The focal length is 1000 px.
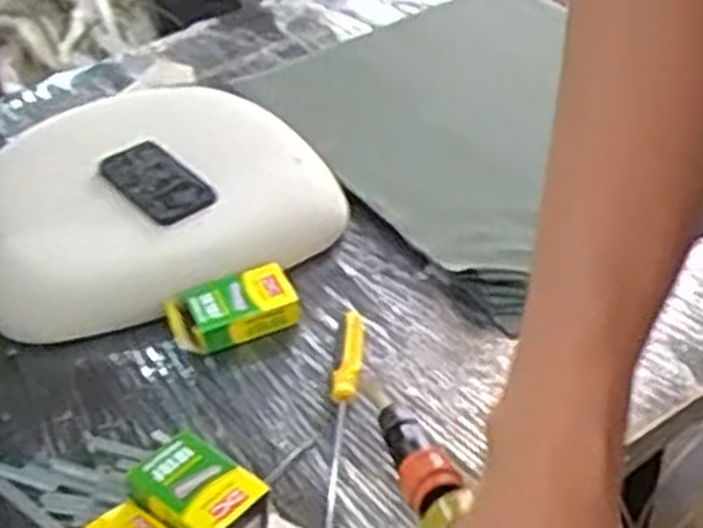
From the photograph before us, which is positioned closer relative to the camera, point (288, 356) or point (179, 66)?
point (288, 356)

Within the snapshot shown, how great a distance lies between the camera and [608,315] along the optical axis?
339mm

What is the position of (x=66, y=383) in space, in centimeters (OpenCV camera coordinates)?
(-30.8, 12.9, 108.3)

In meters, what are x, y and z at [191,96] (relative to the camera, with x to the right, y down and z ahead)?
(-0.221, -0.231, 1.418)

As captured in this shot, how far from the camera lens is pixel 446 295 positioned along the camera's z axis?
1.132m

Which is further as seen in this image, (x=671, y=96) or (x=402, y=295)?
(x=402, y=295)

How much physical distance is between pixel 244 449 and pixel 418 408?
181mm

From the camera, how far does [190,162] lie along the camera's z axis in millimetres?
1253

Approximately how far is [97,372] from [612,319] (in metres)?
0.845

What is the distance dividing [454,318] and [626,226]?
30.03 inches

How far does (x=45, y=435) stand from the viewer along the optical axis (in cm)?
101.2

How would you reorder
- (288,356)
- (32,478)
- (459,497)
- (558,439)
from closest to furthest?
(558,439)
(459,497)
(32,478)
(288,356)

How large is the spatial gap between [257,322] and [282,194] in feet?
0.659

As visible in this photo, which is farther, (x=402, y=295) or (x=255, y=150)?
(x=255, y=150)

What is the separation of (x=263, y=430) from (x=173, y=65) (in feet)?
2.508

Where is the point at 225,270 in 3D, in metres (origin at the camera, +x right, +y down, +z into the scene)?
(-0.149, 0.008, 1.192)

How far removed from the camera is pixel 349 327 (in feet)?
3.502

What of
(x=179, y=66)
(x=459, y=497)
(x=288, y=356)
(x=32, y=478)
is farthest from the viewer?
(x=179, y=66)

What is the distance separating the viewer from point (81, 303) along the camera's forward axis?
112.3 centimetres

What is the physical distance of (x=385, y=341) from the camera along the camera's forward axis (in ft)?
3.553

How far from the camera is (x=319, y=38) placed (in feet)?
5.316

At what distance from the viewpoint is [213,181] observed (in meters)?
1.203

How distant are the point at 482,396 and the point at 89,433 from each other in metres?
0.398
